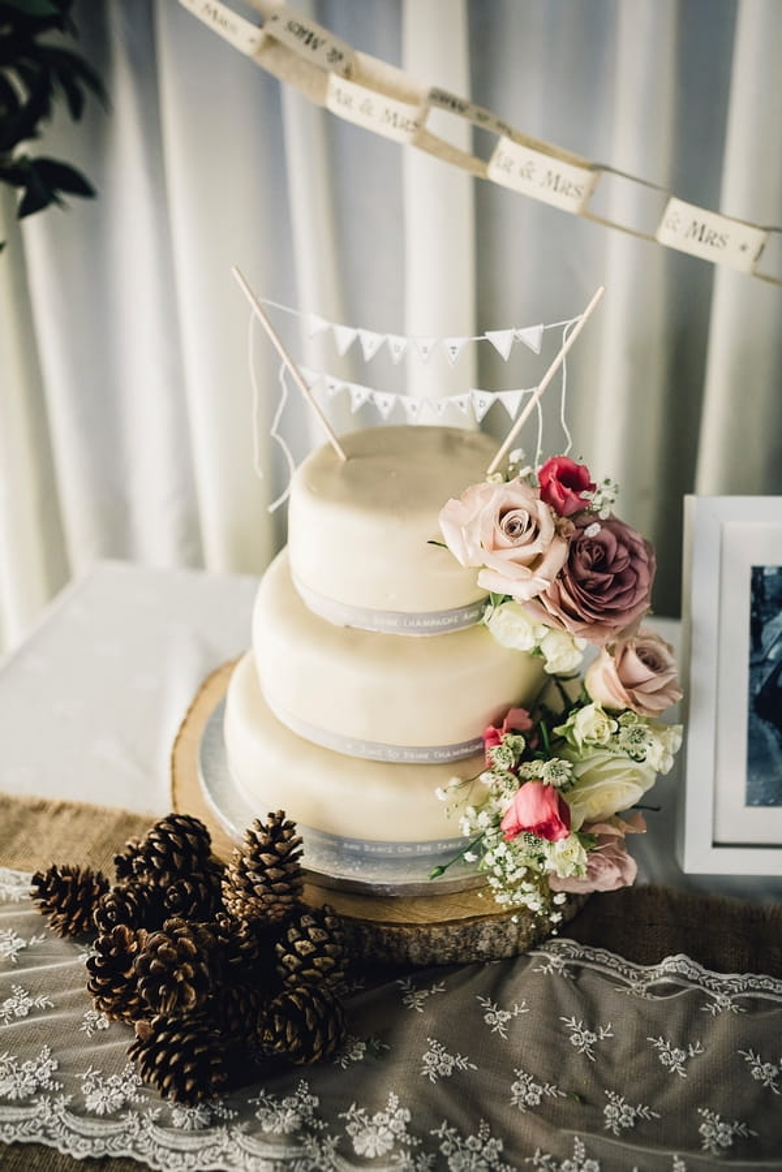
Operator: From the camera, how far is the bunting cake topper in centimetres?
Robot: About 113.7 centimeters.
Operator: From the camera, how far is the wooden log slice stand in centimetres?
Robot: About 108.7 centimeters.
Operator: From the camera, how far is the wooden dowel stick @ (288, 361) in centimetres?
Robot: About 110.1 centimeters.
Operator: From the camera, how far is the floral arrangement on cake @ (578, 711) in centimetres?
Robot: About 107.2 centimeters.
